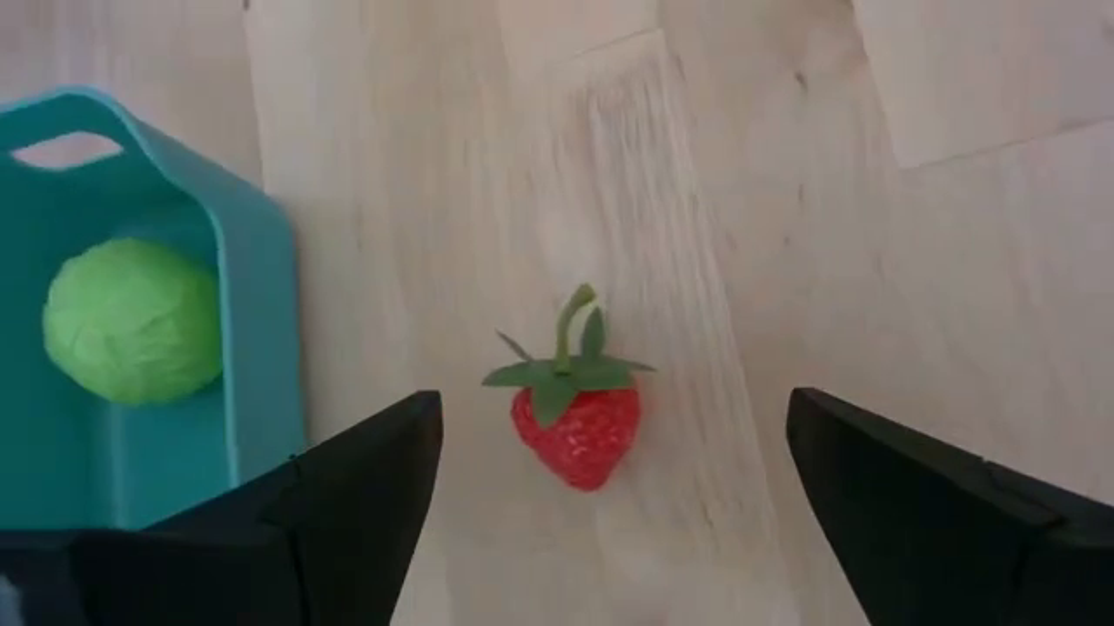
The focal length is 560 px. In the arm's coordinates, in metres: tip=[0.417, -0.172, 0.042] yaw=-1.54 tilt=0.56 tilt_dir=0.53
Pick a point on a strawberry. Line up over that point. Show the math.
Strawberry: at (578, 418)
Where the gripper would land: (636, 405)
Offset right in the picture: about -0.012 m
Offset up in the picture: about -0.003 m
Picture right, in the arm's axes = (cos(yaw), sin(yaw)) = (cos(-1.54), sin(-1.54)) = (0.031, -1.000)
Picture up, in the arm's axes = (-sin(yaw), cos(yaw)) = (1.000, 0.031)
Move = offset right * picture right + offset up * picture up = -0.012 * (0.031, -1.000) + (-0.003) * (1.000, 0.031) = (-0.003, 0.012) m
Goal = tip + move = (0.417, -0.172) + (-0.003, 0.012) = (0.414, -0.160) m
Distance to move = sqrt((-0.003)^2 + 0.012^2) = 0.012 m
Lined up to begin with (within 0.02 m)? 0.012 < 0.02, so yes
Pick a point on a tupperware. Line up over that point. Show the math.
Tupperware: at (261, 331)
Where the gripper would land: (636, 405)
Offset right in the picture: about -0.103 m
Offset up in the picture: about 0.020 m
Picture right, in the arm's axes = (cos(yaw), sin(yaw)) = (cos(-1.54), sin(-1.54)) = (0.031, -1.000)
Picture up, in the arm's axes = (-sin(yaw), cos(yaw)) = (1.000, 0.031)
Move = offset right * picture right + offset up * picture up = -0.103 * (0.031, -1.000) + 0.020 * (1.000, 0.031) = (0.017, 0.104) m
Goal = tip + move = (0.417, -0.172) + (0.017, 0.104) = (0.434, -0.068) m
Distance to move = sqrt(0.017^2 + 0.104^2) = 0.105 m
Lined up to begin with (within 0.02 m)? 0.105 >= 0.02, so no
